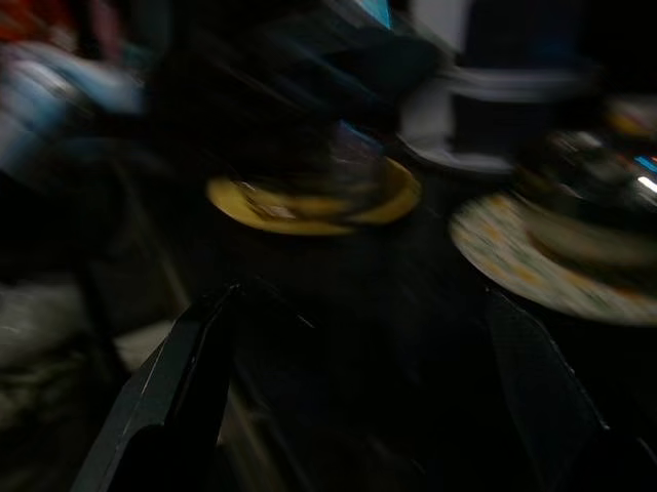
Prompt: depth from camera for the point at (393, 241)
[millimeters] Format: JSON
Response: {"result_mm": 373}

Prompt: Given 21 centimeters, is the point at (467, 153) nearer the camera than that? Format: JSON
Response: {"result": false}

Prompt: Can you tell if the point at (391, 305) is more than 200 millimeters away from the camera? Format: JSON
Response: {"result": true}

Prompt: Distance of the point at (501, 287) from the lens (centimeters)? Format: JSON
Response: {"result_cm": 30.9}

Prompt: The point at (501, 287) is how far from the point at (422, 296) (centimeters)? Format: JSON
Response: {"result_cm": 6.1}

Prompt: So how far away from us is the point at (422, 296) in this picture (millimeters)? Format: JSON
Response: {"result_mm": 305}

